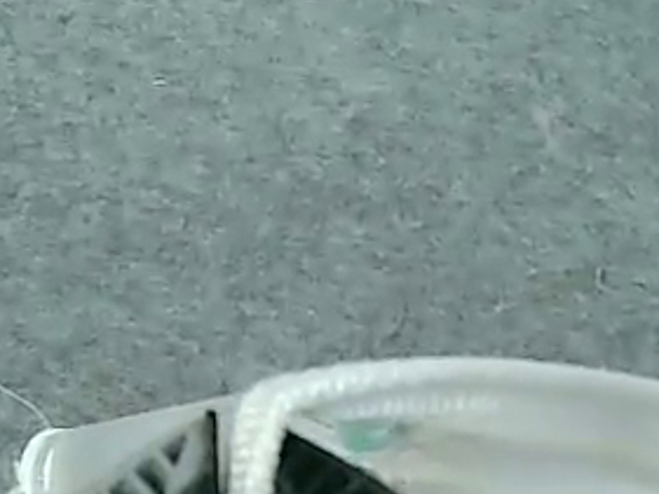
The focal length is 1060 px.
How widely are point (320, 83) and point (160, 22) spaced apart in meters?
0.073

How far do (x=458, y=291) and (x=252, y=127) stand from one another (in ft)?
0.358

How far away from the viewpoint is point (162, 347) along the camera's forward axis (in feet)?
1.209

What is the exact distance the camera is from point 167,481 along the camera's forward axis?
0.116 metres

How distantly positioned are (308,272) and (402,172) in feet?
0.220

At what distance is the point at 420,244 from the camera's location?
16.41 inches

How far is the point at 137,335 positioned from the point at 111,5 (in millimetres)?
167

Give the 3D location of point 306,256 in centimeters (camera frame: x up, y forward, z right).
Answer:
(-0.4, 40.4, -0.9)

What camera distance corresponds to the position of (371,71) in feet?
1.537

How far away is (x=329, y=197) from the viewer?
0.423m

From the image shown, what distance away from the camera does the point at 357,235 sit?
414 mm

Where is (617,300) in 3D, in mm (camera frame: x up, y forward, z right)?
(-21, 418, 114)

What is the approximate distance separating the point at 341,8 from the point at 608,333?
0.628 ft

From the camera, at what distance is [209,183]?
417mm

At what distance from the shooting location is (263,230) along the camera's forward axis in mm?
407

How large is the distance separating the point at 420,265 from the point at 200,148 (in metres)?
0.100

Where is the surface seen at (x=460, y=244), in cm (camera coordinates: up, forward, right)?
(0.1, 42.0, 5.2)

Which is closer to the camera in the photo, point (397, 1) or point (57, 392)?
point (57, 392)

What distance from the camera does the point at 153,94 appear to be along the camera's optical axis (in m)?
0.440
